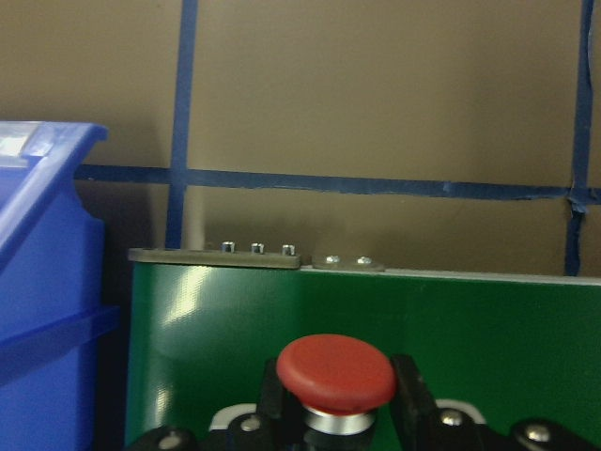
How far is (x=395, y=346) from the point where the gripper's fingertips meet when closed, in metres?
0.047

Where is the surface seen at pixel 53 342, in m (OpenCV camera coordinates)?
(-0.117, 0.055, 0.202)

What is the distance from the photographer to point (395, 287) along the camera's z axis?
0.197 meters

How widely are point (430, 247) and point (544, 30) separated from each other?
14.7 centimetres

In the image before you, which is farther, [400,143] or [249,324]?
[400,143]

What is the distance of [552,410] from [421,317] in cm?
7.1

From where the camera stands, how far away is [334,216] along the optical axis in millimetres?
265

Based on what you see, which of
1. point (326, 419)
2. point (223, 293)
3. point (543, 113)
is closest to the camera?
point (326, 419)

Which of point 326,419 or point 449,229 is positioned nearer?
point 326,419

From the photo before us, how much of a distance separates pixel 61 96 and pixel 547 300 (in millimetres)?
294

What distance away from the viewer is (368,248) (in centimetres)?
26.3

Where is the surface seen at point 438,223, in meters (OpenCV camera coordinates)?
(0.080, -0.001, 0.262)

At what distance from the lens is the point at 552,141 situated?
25.9cm

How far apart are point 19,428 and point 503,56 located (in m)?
0.318

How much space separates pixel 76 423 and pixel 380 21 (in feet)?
0.929

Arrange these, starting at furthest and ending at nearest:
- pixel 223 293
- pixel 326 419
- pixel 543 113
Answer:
pixel 543 113 > pixel 223 293 > pixel 326 419

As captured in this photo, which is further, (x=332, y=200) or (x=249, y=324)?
(x=332, y=200)

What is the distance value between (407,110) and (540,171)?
0.287ft

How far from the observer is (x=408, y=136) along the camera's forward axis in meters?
0.263

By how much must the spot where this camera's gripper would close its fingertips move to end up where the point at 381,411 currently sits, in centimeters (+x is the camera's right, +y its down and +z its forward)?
(2.0, 1.9, 1.9)

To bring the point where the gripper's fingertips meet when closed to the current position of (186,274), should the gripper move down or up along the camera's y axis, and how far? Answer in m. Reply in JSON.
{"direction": "up", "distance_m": 0.036}

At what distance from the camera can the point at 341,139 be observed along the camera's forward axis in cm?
26.5

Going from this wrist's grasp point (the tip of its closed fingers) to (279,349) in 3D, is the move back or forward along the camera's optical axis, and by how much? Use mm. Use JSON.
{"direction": "forward", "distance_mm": 40}

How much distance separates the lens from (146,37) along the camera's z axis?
269 millimetres

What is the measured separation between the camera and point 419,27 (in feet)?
0.863

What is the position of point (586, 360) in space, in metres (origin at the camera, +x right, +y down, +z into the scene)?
(0.126, 0.061, 0.193)

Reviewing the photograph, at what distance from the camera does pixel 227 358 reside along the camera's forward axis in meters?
0.200
